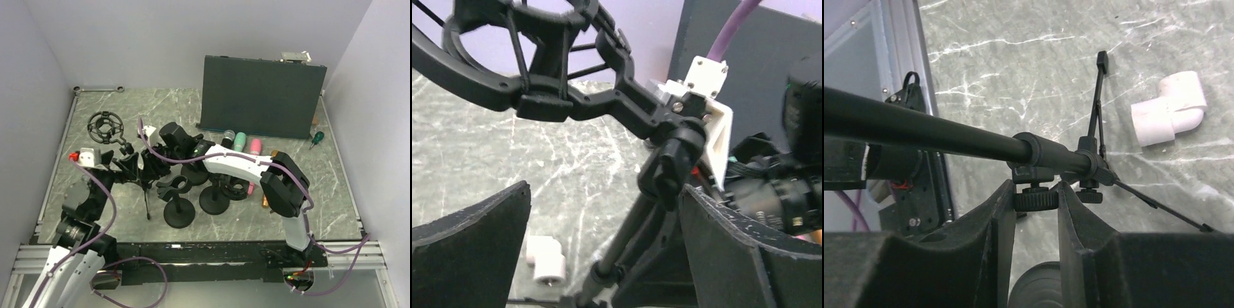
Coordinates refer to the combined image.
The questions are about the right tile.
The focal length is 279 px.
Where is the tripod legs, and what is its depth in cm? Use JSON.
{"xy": [1097, 96], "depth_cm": 26.7}
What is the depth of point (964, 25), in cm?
36.9
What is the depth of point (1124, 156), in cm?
26.2
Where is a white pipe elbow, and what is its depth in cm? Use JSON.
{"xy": [1169, 109], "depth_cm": 21.8}
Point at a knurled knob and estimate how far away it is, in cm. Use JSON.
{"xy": [1036, 201], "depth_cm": 12.5}
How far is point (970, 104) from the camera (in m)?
0.349
